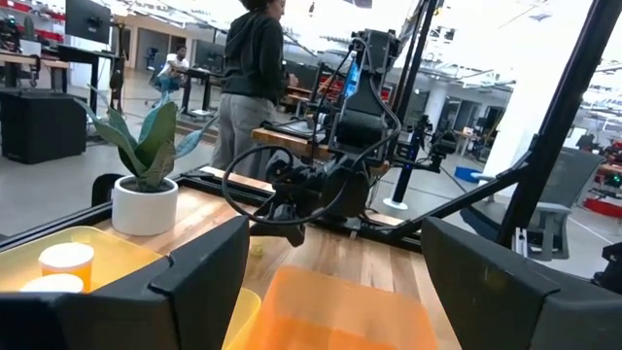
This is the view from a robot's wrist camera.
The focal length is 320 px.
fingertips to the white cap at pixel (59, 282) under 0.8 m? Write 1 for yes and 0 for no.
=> 1
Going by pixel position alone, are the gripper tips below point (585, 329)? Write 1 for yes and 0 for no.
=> 0
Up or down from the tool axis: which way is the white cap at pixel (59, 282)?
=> down
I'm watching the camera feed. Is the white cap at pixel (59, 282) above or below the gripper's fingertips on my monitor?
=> below
